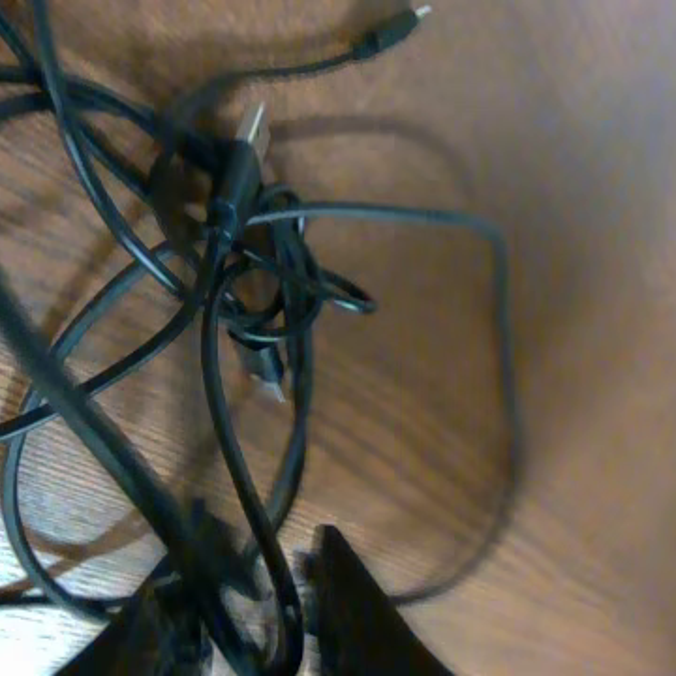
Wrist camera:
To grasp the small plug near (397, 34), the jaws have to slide right.
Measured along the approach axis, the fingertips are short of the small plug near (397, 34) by 13 cm.
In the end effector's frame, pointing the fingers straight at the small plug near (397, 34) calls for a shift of 4 cm right and 7 cm up.
